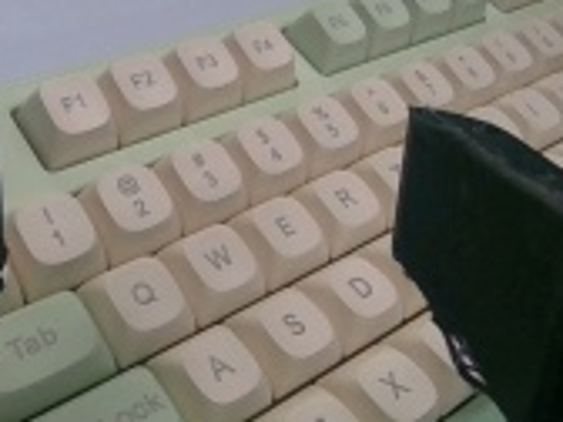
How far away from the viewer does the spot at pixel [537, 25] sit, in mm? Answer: Approx. 242 mm.
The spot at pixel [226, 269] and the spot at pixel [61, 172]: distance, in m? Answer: Approx. 0.042 m.
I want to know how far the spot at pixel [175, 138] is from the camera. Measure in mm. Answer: Approx. 170 mm.
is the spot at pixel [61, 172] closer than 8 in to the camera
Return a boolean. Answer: True
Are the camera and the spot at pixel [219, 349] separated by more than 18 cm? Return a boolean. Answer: False
